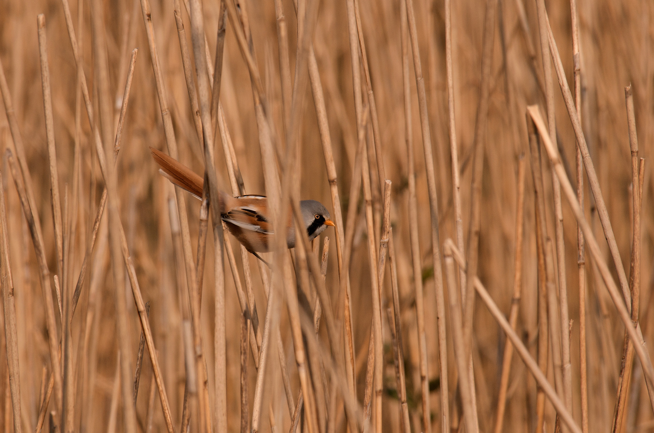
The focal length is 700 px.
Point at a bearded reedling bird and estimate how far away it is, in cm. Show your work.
Pixel: (245, 210)
Opposite edges: (150, 150), (313, 237)
Apparent size = √((313 - 150)² + (237 - 150)²) = 185 px
True size ≈ 14.2 cm
Distance = focal length × true size / apparent size = 700 × 14.2 / 185 = 53.7 cm
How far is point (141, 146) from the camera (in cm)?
77.1
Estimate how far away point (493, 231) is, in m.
0.752
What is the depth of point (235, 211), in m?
0.535
